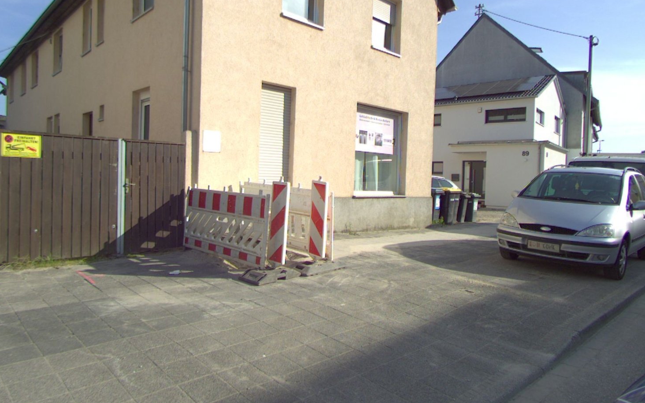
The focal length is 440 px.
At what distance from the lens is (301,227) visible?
6.96 meters

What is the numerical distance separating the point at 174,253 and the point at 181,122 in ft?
7.25

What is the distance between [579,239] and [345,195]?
4.50m

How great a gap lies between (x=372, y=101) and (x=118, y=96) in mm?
6038

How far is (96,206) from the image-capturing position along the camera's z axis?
613cm

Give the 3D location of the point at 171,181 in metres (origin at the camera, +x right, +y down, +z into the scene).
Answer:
(-2.49, -0.31, 6.98)

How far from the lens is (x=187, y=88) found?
7432 mm

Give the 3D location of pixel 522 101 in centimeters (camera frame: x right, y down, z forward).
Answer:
(979, -476, 2250)

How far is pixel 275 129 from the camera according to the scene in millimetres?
8579

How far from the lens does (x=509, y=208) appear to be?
7862mm

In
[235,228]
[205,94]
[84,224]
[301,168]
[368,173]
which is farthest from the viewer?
[368,173]

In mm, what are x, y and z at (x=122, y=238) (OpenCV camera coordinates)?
(-3049, 543, 6431)

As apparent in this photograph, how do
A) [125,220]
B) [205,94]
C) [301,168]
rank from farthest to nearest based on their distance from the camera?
[301,168]
[205,94]
[125,220]

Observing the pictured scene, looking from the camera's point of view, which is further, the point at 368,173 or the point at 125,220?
the point at 368,173

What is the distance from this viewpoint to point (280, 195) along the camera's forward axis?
5.96m

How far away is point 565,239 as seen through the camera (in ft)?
22.8

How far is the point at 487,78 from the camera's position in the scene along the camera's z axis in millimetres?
31675

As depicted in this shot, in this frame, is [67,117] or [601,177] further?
[67,117]

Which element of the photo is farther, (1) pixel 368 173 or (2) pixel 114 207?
(1) pixel 368 173

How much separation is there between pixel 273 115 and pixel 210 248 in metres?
3.08

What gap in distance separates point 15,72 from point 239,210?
1946 cm

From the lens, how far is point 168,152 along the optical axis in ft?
22.6

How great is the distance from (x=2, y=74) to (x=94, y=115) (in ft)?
47.0
